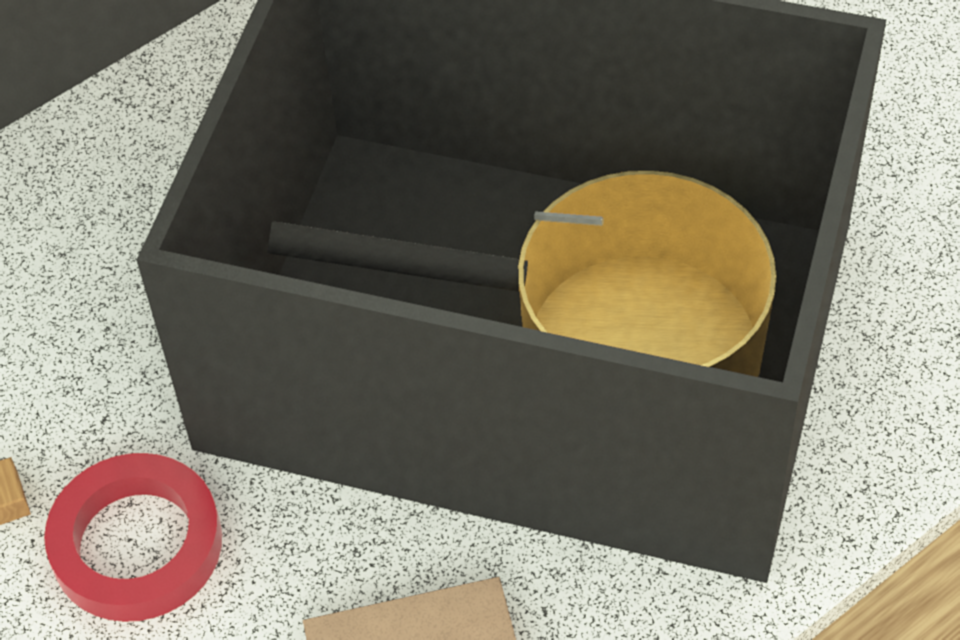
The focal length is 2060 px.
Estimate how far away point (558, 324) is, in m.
1.45
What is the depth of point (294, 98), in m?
1.44
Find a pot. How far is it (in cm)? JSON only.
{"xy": [612, 276], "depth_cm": 147.3}
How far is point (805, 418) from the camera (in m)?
1.41
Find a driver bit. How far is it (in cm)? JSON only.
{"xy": [569, 218], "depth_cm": 137.9}
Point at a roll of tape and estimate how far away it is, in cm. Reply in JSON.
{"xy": [154, 585], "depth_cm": 132.6}
